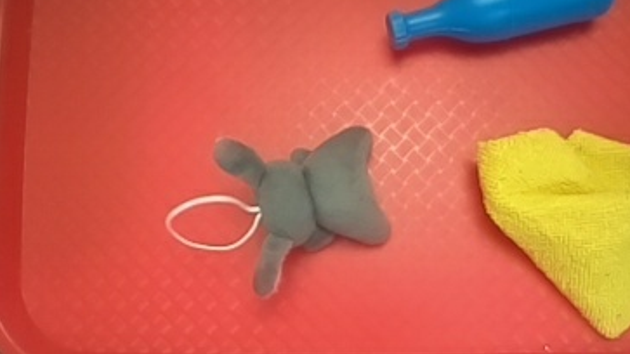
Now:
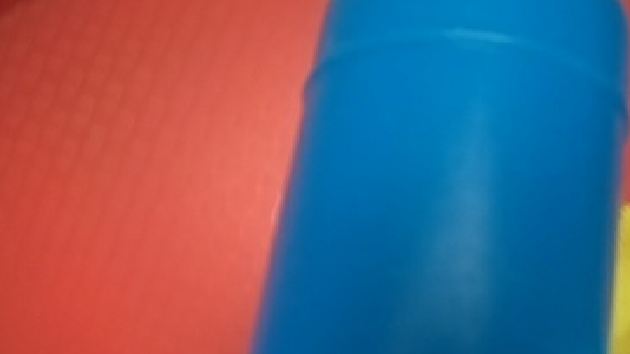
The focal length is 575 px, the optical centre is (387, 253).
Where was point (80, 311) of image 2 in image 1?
[207, 50]
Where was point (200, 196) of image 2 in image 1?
[317, 13]
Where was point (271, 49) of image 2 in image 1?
out of view
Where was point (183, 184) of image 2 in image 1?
[309, 1]
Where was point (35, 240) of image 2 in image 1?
out of view
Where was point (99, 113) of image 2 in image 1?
out of view
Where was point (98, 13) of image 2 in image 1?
out of view
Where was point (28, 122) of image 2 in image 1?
out of view
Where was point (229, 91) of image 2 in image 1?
out of view
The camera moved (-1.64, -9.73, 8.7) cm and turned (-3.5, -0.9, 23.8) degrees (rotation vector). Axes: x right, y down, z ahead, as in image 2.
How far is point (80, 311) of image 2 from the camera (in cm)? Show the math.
Match in image 1: (207, 50)
Lens distortion: small
Corrected for the turn = (207, 50) rotated by (3.5, 0.9, -23.8) degrees = (139, 102)
Shift in y = 102 - 311 = -209 px
Pixels from centre = 102 - 253 = -151 px
Depth = (focal length * move down - pixels from centre * move ahead) / shift = (575 * (-9.73) - (-151) * 8.7) / (-209) = (-5594.75 - (-1313.7)) / (-209) = -4281.05 / (-209) = 20.5 cm
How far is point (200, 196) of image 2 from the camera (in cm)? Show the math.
Match in image 1: (317, 13)
Lens distortion: small
Corrected for the turn = (317, 13) rotated by (3.5, 0.9, -23.8) degrees = (224, 21)
Shift in y = 21 - 196 = -175 px
Pixels from centre = 21 - 253 = -232 px
Depth = (focal length * move down - pixels from centre * move ahead) / shift = (575 * (-9.73) - (-232) * 8.7) / (-175) = (-5594.75 - (-2018.4)) / (-175) = -3576.35 / (-175) = 20.4 cm
